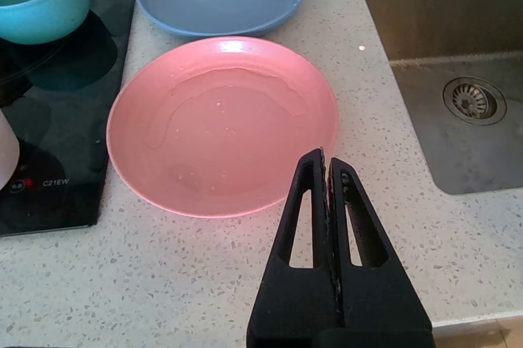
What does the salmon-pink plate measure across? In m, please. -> 0.193
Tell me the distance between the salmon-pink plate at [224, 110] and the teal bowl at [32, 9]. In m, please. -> 0.231
